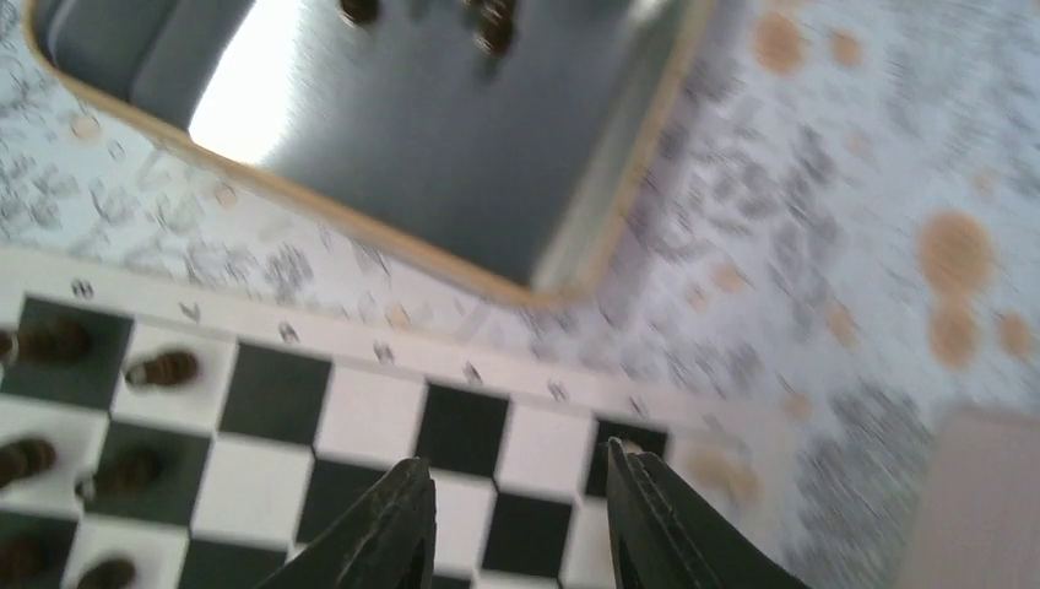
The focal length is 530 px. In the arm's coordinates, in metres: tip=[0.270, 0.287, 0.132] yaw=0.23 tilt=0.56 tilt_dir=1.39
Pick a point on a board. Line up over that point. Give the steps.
Board: at (368, 417)
Going straight down, the gripper lands at: (464, 400)
Gap right in the picture ≈ -0.038 m
Gap up in the picture ≈ -0.005 m
Picture right, in the arm's axes = (cos(yaw), sin(yaw)) = (cos(0.23), sin(0.23)) = (0.974, 0.228)
Picture up, in the arm's axes = (-sin(yaw), cos(yaw)) = (-0.228, 0.974)
Move = gap right × picture right + gap up × picture up = -0.038 × (0.974, 0.228) + (-0.005) × (-0.228, 0.974) = (-0.036, -0.014) m
New position = tip + move = (0.270, 0.287) + (-0.036, -0.014) = (0.234, 0.273) m
Distance to move = √((-0.036)² + (-0.014)²) = 0.039 m
Already lined up (within 0.02 m)? 0.039 ≥ 0.02, so no
